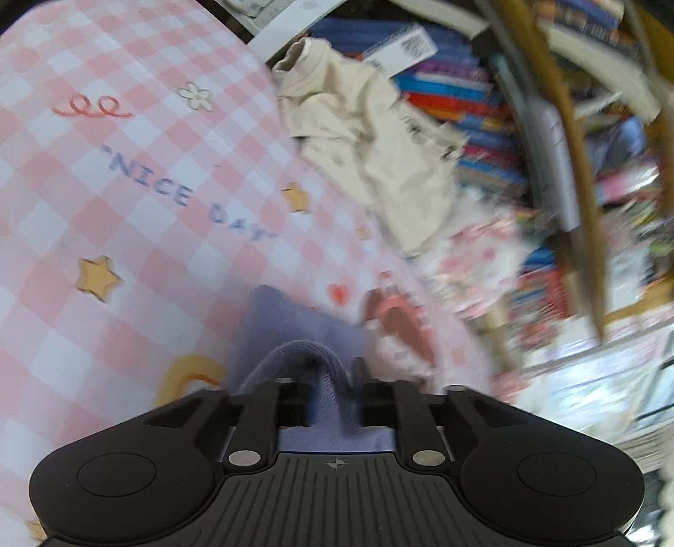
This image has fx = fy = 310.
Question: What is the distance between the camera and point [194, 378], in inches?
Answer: 6.4 in

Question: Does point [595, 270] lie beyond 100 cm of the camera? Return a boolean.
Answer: False

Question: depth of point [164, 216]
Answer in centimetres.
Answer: 17.6 cm

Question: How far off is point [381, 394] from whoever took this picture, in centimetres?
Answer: 10.1 cm

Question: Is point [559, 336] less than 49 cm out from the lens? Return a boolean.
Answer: False

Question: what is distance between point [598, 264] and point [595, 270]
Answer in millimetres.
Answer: 54 mm

